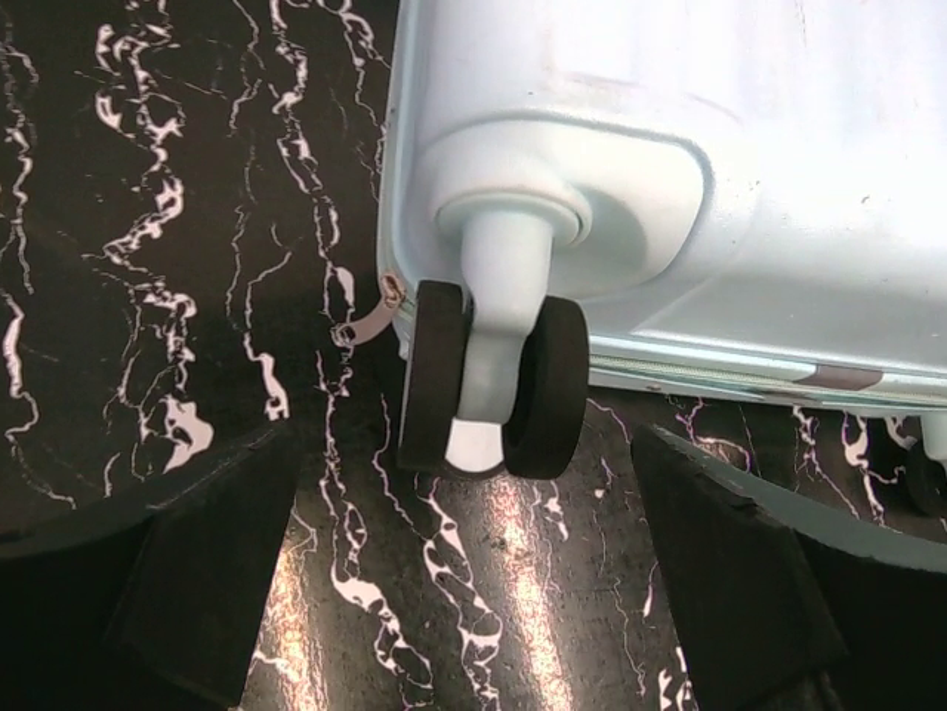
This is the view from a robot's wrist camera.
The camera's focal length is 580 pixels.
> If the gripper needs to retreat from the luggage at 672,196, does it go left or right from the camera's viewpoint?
Left
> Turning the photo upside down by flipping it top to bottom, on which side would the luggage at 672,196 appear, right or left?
Right
